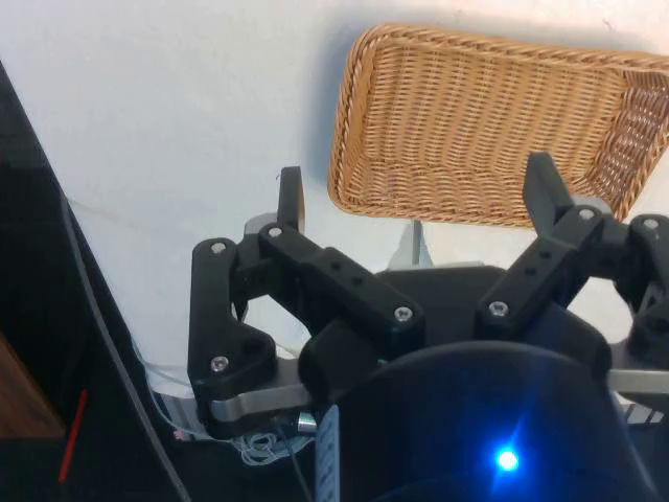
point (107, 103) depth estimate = 605 mm
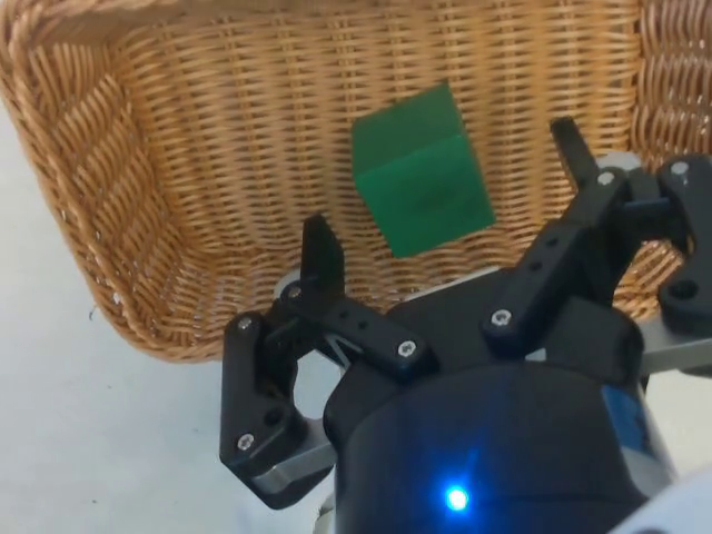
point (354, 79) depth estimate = 315 mm
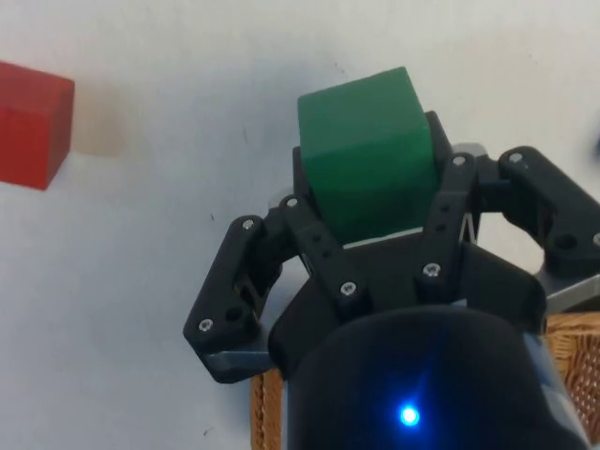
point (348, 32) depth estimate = 327 mm
